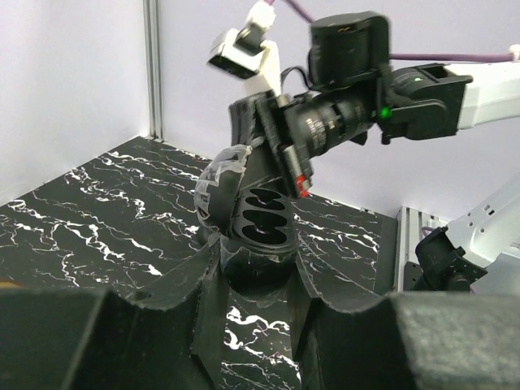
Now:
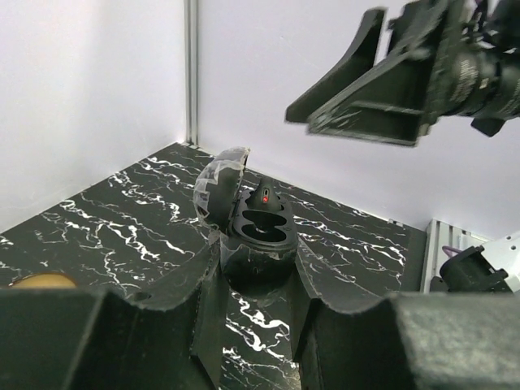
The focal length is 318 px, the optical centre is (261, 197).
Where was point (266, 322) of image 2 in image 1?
[242, 319]
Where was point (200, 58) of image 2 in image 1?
[161, 45]
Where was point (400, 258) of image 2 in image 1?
[374, 246]
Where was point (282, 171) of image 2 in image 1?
hidden
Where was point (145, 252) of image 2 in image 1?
[108, 252]
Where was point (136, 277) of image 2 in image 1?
[98, 279]
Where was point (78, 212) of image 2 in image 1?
[30, 212]
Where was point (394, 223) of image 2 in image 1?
[366, 211]
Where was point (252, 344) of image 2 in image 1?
[229, 342]
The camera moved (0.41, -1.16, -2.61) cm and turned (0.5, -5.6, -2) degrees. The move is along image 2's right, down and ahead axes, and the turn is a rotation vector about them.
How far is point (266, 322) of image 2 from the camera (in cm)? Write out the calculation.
In image 1: (242, 319)
Lens distortion: small
Without the rotation = (242, 319) rotated by (-0.5, 5.6, 2) degrees = (269, 322)
Shift in x = 269 − 266 = 3 px, too small to triangulate
Estimated depth ≈ 50.8 cm
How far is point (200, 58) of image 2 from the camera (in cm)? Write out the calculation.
In image 1: (161, 45)
Lens distortion: small
Without the rotation = (161, 45) rotated by (-0.5, 5.6, 2) degrees = (200, 49)
Shift in y = 49 − 58 = -9 px, too small to triangulate
Estimated depth ≈ 87.0 cm
